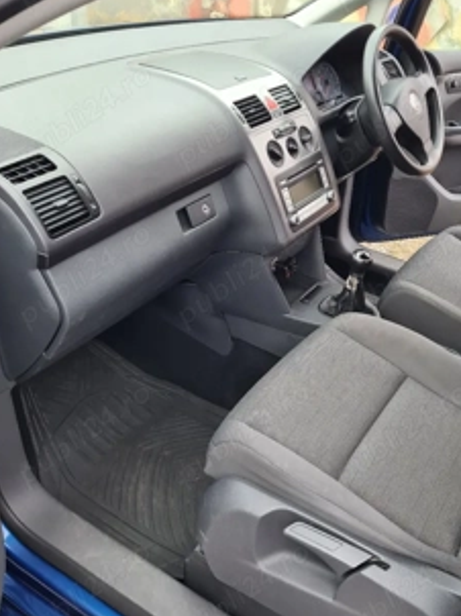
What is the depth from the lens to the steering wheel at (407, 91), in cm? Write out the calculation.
Opposite edges: (403, 28), (403, 172)
True size parallel to the image plane ≈ 36.2 cm
Apparent size = 172 - 28 = 144 px
Focal length ≈ 610 px
Distance = focal length * true size / apparent size = 610 * 36.2 / 144 = 153.3 cm
